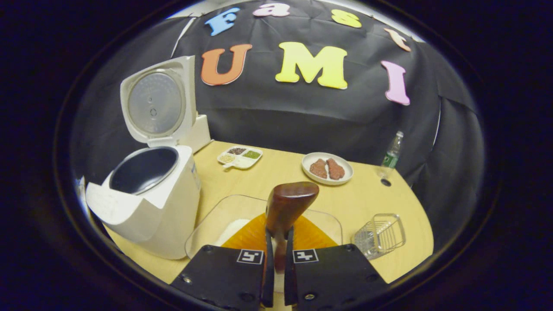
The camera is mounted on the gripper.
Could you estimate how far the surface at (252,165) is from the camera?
From the lens, the surface at (252,165) is about 20.1in away.
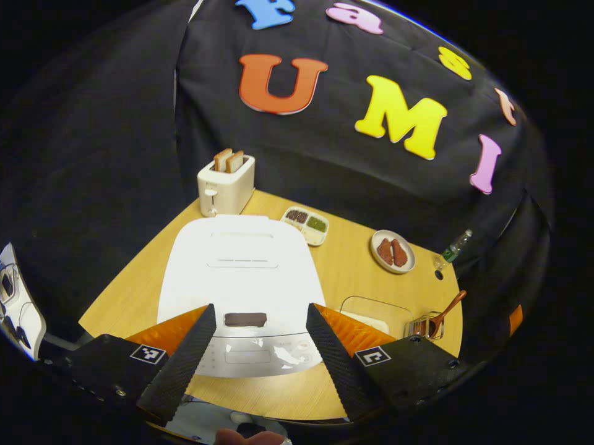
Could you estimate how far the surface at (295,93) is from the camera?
From the lens, the surface at (295,93) is about 21.6in away.
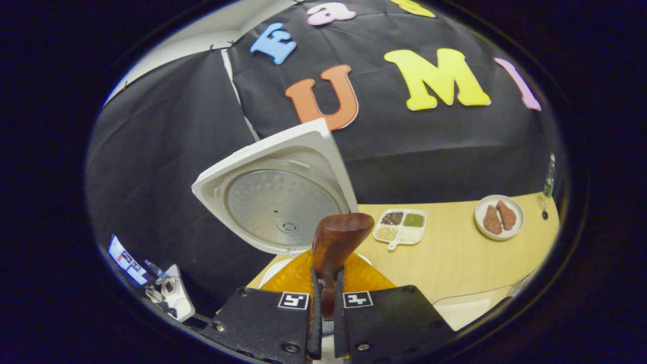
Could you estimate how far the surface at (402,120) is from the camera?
From the lens, the surface at (402,120) is about 20.0in away.
